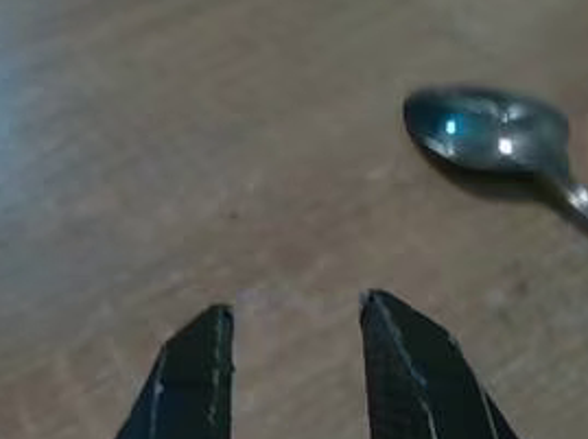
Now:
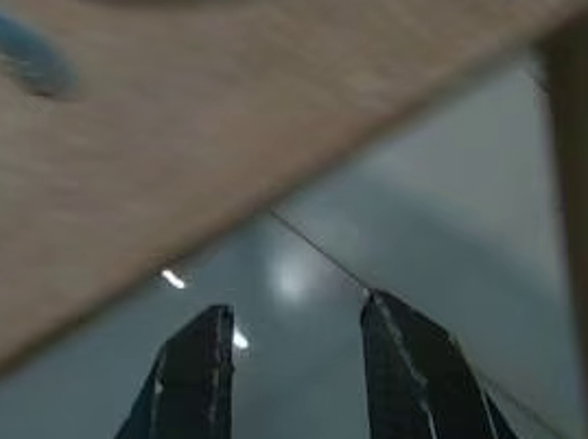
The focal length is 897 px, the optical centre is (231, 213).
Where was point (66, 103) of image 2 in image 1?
out of view
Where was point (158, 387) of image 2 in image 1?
on the gripper
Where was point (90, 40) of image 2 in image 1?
out of view
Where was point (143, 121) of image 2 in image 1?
out of view
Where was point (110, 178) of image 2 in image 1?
out of view
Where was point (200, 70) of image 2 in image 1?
out of view
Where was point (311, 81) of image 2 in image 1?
out of view
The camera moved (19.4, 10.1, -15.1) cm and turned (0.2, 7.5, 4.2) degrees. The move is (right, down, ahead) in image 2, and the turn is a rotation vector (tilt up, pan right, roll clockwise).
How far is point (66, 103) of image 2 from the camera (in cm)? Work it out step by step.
Match in image 1: out of view, so can't triangulate
Depth ≈ 33.9 cm
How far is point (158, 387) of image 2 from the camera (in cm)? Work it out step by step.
Match in image 1: it moves with the camera, so can't triangulate
Depth ≈ 8.7 cm
